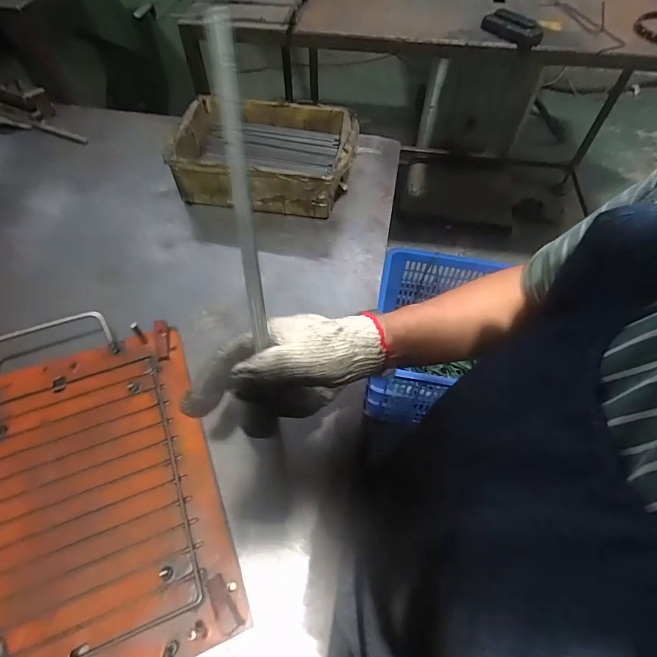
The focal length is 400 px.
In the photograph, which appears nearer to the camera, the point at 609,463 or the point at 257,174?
the point at 609,463

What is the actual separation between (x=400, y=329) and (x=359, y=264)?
228 mm

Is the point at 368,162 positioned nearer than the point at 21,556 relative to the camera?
No

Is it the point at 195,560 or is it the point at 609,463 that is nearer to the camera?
the point at 609,463

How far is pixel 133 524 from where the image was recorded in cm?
34.5

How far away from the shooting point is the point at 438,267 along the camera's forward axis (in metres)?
1.124

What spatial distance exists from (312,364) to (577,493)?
169mm

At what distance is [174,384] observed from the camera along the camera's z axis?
16.60 inches

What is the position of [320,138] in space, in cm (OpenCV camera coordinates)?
(-1.3, -30.2, 62.8)

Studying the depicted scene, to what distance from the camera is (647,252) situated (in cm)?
19.0

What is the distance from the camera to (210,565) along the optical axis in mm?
336

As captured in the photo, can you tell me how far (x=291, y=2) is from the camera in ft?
2.547

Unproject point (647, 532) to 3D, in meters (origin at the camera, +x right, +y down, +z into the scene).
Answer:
(0.121, 0.077, 0.150)

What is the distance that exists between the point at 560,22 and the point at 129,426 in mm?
952

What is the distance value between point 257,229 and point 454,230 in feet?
3.707

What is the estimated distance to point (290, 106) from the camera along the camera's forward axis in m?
0.608

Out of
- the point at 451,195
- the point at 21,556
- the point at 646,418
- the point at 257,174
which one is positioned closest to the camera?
the point at 646,418

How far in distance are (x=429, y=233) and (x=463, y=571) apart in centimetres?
142.9

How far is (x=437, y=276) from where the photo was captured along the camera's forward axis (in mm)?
1150

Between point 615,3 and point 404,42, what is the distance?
0.511 metres

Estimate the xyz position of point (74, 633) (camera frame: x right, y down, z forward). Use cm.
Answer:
(-19.6, 23.6, 30.5)

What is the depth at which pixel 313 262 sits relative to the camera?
0.540m

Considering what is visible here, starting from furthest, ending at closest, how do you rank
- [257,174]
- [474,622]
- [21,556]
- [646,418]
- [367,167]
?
[367,167] > [257,174] > [21,556] > [474,622] > [646,418]
